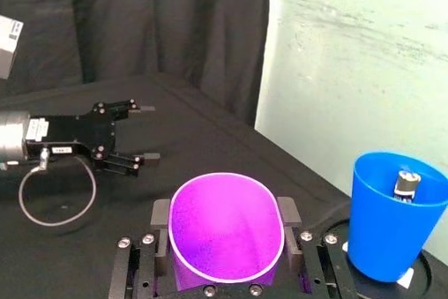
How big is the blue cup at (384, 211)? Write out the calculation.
True size ≈ 9.4 cm
Endpoints: (353, 264), (416, 160)
Size in pixels = √((416 − 353)² + (264 − 160)²) = 122 px
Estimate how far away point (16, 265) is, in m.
0.378
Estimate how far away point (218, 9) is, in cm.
91.6
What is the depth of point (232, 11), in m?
0.921
